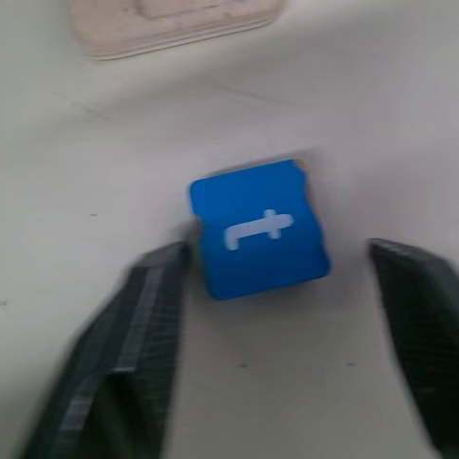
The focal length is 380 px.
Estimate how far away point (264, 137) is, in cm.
10.9
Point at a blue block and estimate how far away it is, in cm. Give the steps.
Location: (262, 236)
Opposite edges: (244, 170), (271, 288)
Size in the image = sqrt((271 - 244)**2 + (288 - 170)**2) = 121 px
Actual size ~ 3.2 cm
Distance = focal length * actual size / size in the image = 380 * 3.2 / 121 = 10.0 cm
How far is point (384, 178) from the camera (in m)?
0.11
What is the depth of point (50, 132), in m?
0.11
